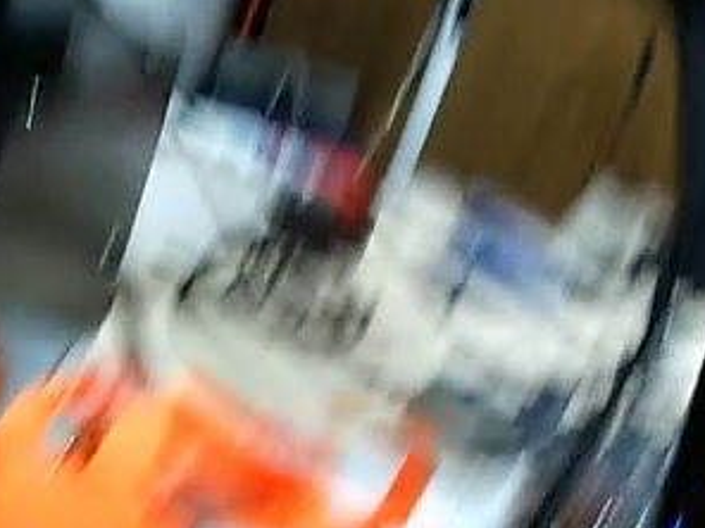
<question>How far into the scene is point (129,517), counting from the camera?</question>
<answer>0.46 m</answer>
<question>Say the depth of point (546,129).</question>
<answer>2.01 m</answer>
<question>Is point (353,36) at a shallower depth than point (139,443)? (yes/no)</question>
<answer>no</answer>
